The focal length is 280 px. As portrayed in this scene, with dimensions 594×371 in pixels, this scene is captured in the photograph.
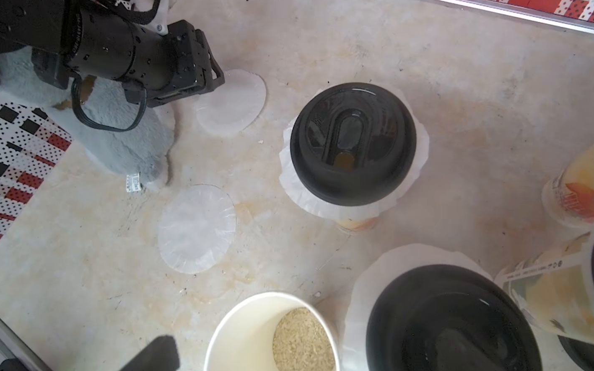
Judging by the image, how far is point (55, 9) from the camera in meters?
0.207

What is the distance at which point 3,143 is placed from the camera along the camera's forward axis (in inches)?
18.00

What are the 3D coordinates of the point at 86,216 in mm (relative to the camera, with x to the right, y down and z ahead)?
(-326, 46, 442)

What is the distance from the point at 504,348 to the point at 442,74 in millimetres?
372

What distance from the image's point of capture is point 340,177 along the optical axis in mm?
185

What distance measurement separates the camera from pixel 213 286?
0.367 m

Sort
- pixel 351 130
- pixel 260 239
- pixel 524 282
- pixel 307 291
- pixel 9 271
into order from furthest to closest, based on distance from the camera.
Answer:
1. pixel 9 271
2. pixel 260 239
3. pixel 307 291
4. pixel 524 282
5. pixel 351 130

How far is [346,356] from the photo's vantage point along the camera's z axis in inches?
6.35

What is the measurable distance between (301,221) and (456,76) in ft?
0.966

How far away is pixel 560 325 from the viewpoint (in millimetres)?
209

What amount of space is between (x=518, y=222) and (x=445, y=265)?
0.779ft

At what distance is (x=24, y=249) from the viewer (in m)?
0.442

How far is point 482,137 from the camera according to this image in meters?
0.368

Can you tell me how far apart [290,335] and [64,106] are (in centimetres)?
36.5

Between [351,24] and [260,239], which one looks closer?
[260,239]

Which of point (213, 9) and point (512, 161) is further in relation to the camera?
point (213, 9)

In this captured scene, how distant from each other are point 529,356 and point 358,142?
141 millimetres

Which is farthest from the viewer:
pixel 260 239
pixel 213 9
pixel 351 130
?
pixel 213 9

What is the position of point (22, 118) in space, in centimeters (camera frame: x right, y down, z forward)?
(-44.2, -9.9, 46.7)

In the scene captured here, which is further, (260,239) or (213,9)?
(213,9)

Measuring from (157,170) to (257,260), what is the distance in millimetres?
190

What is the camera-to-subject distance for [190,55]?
1.049 ft

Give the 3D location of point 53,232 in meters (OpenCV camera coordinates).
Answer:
(-0.380, 0.069, 0.444)
